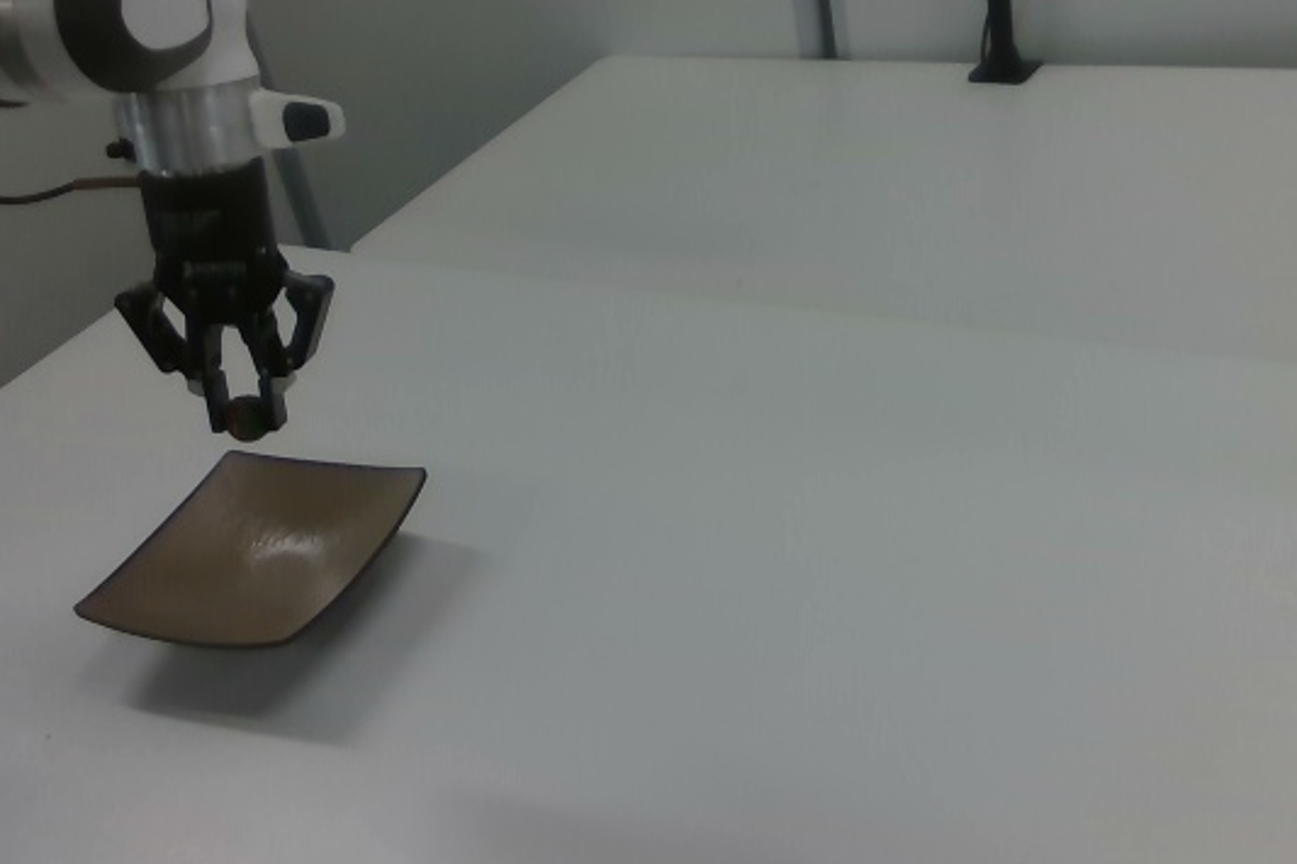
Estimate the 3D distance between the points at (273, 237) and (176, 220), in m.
0.063
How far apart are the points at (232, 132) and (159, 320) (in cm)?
15.0
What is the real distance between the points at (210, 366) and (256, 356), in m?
0.035
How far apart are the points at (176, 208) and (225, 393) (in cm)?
14.3
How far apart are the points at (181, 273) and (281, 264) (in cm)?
6.2
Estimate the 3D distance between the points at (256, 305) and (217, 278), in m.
0.029
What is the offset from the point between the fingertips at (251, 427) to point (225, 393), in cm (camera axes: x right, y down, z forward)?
-1.7, -2.3, -0.2
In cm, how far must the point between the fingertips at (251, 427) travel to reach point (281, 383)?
4.4
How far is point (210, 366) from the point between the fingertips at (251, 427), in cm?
5.0
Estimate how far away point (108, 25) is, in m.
0.766
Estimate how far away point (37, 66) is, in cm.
77.1
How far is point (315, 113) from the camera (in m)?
0.927
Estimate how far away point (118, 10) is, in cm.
76.7
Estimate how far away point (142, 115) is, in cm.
86.7
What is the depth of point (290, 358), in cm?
95.0
